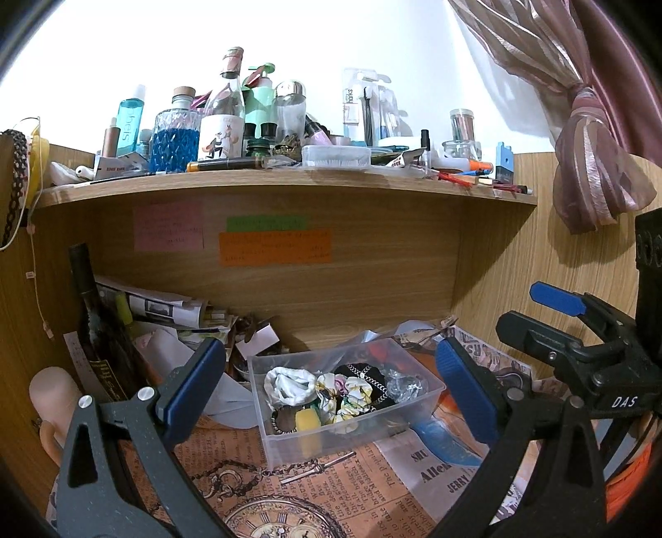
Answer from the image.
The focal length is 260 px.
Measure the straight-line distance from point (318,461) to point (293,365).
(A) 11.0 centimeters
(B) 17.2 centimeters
B
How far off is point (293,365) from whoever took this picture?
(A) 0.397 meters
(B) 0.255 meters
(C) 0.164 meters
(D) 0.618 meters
A
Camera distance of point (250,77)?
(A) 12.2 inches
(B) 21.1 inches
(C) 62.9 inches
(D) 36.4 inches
A
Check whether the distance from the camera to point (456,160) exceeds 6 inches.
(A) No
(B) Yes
B
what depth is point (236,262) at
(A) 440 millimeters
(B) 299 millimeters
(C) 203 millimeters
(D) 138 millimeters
A
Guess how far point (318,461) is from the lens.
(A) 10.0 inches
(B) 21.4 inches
A
